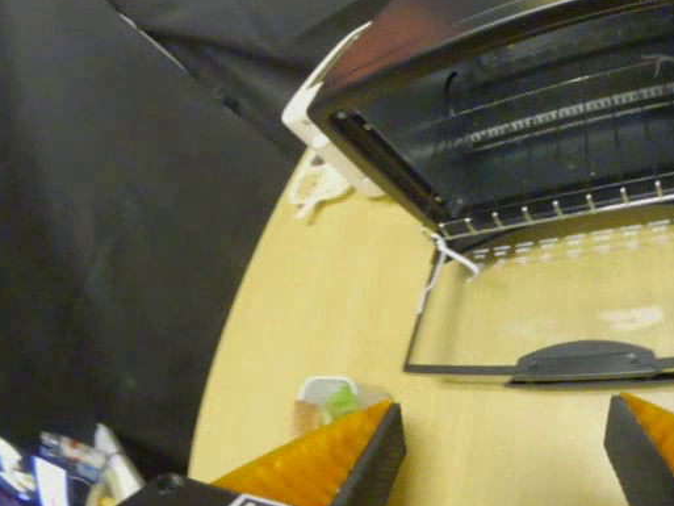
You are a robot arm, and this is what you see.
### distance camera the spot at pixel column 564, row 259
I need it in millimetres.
297

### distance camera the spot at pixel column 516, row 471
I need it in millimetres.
241

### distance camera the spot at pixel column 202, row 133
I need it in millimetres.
900

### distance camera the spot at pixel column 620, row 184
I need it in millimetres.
243

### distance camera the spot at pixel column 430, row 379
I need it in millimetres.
336

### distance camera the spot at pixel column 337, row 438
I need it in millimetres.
126

